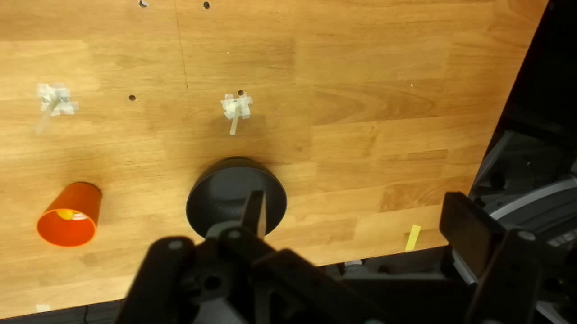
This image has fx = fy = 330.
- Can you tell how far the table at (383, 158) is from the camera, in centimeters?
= 65.7
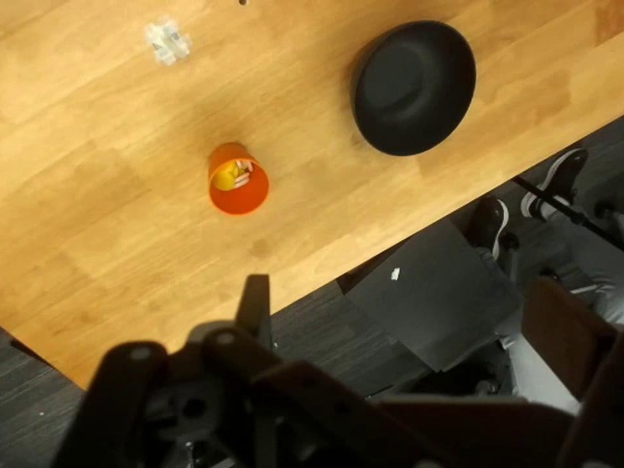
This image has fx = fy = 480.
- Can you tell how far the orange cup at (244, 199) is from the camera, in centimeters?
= 61.9
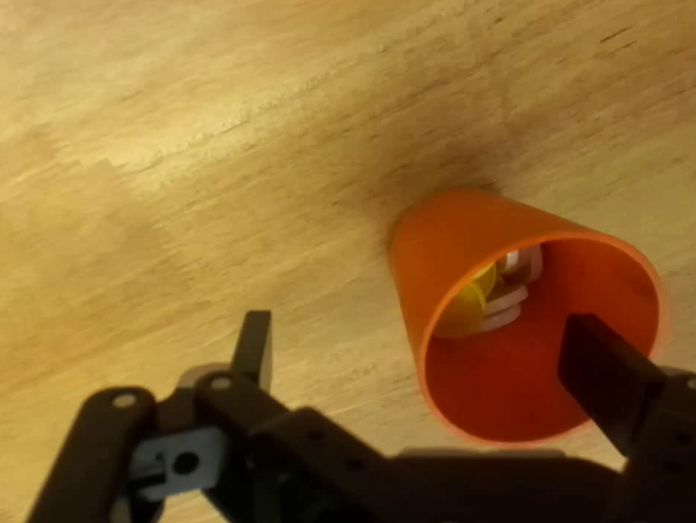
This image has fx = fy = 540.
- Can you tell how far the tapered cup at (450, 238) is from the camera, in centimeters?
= 18.5
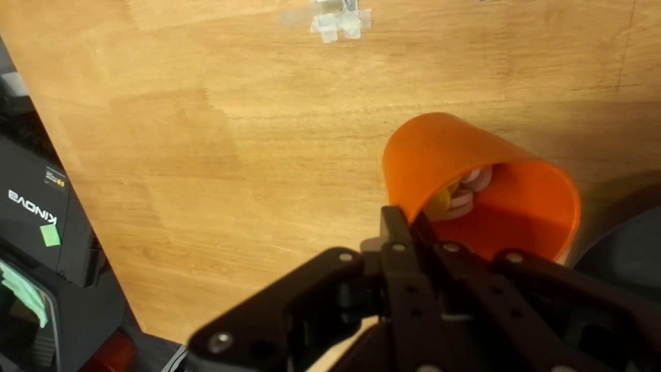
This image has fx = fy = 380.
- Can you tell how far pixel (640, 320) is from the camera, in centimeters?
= 9.3
